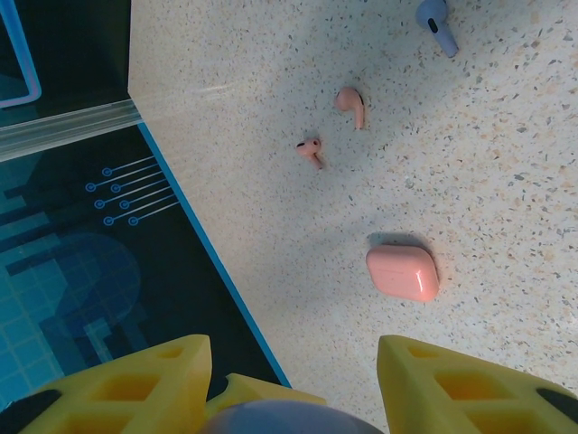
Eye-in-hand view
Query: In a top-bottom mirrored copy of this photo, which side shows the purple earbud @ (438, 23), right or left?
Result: right
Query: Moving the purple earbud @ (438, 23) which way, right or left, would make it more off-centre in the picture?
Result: right
